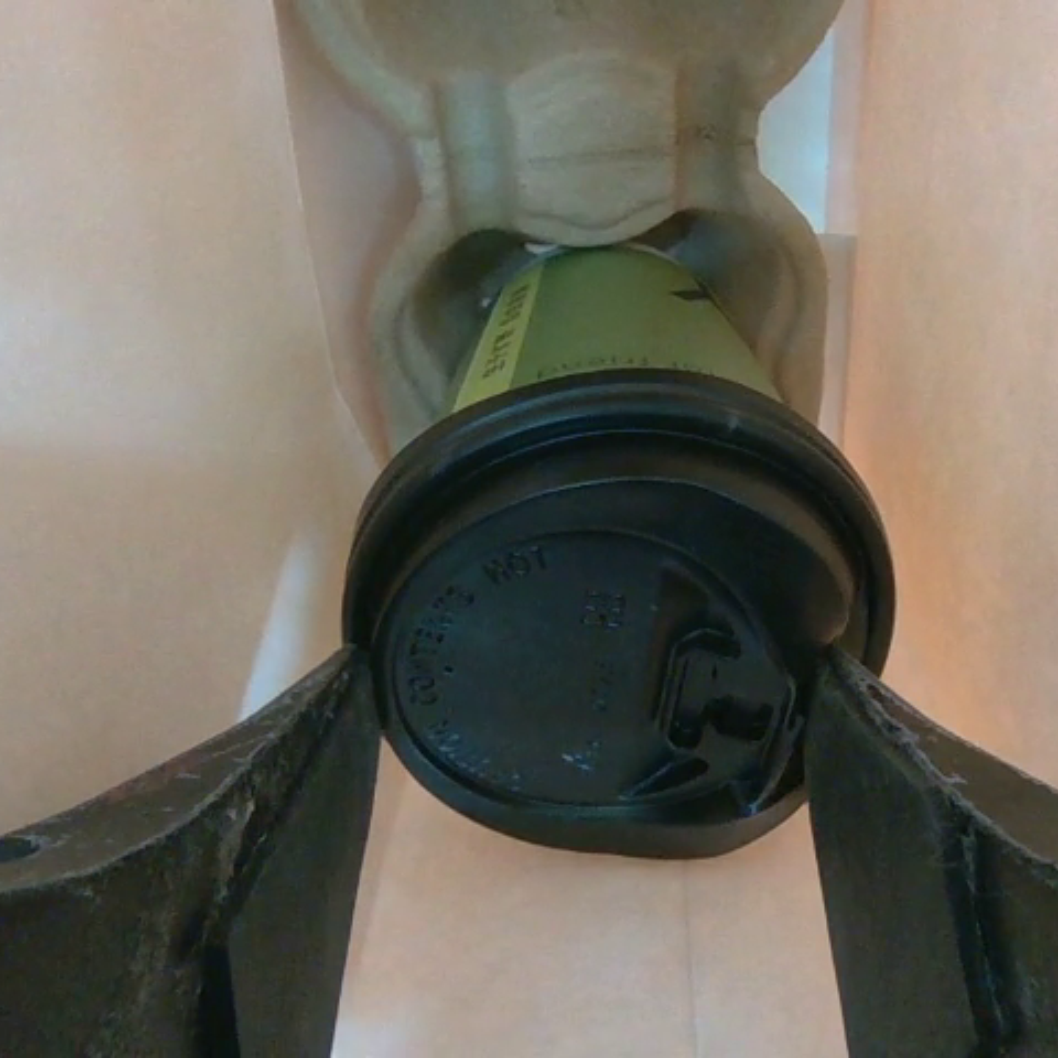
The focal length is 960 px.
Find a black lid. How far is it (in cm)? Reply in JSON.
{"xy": [618, 563], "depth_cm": 13.2}
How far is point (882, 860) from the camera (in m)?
0.10
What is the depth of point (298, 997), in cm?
10.1
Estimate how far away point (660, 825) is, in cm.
14.8
